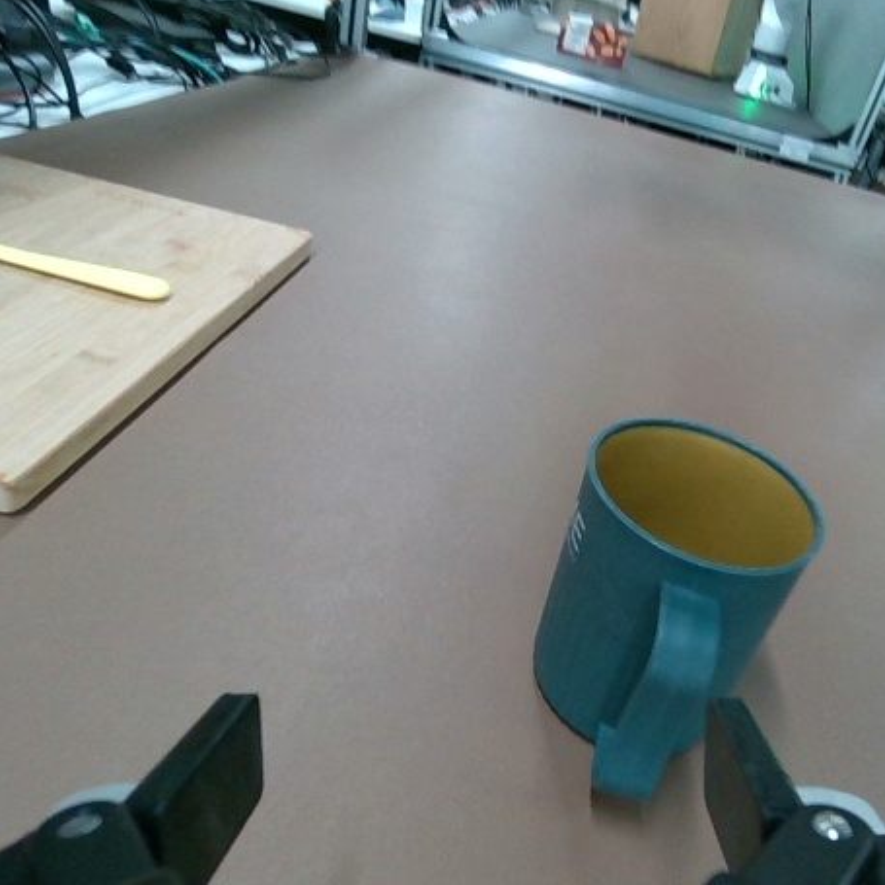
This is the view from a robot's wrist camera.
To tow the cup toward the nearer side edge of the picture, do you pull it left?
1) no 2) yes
1) no
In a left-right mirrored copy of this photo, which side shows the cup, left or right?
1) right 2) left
2) left
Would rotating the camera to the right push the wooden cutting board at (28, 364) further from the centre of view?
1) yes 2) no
1) yes
